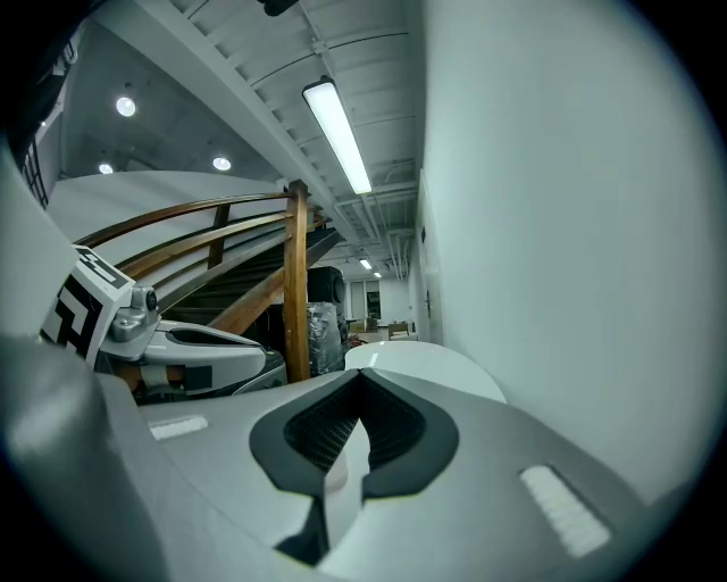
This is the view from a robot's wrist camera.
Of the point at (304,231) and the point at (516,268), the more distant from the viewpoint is the point at (304,231).
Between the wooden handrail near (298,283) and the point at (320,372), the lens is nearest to the wooden handrail near (298,283).
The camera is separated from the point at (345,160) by 1.17 m.
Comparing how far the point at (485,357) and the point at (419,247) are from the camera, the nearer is the point at (485,357).
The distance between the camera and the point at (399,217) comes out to 2.47 m.
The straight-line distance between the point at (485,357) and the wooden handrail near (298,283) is 1.33 m.
